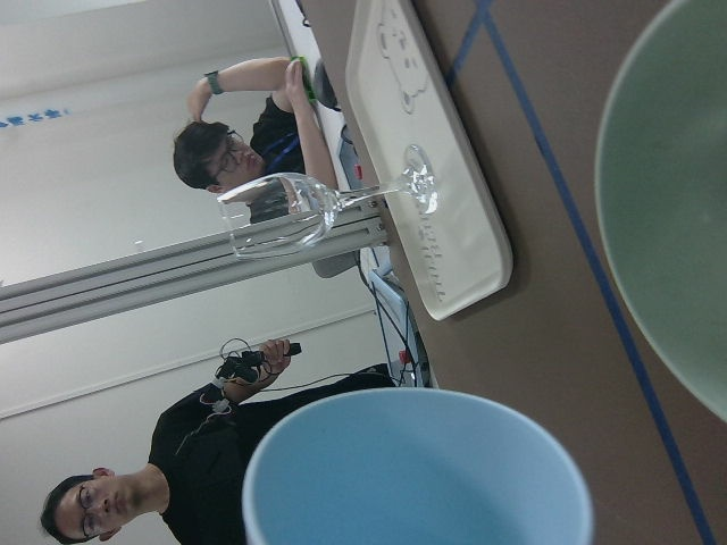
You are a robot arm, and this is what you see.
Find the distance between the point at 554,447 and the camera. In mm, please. Along the camera's viewing axis, the point at 554,447 is 165 millimeters out.
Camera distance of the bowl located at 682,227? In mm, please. The bowl located at 682,227 has a depth from the camera of 201 millimeters.
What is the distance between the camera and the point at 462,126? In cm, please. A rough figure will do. The range from the camera to the point at 462,126 is 41 centimeters.
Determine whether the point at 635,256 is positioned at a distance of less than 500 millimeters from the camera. Yes
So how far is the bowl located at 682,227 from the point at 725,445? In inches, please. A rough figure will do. The distance of the bowl located at 682,227 from the point at 725,445 is about 5 inches.
